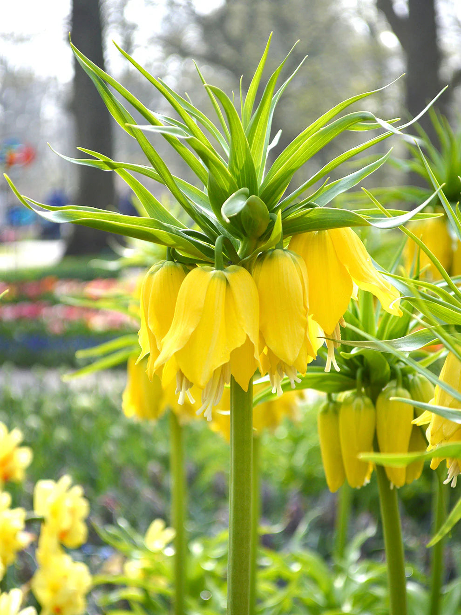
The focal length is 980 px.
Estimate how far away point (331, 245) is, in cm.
44.5
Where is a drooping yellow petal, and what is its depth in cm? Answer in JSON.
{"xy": [282, 303], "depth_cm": 42.9}
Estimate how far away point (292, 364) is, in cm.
43.5
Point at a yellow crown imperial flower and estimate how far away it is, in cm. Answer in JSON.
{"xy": [212, 334], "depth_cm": 43.1}
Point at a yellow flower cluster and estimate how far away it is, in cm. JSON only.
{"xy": [253, 313], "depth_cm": 43.0}
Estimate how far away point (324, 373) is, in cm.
52.7
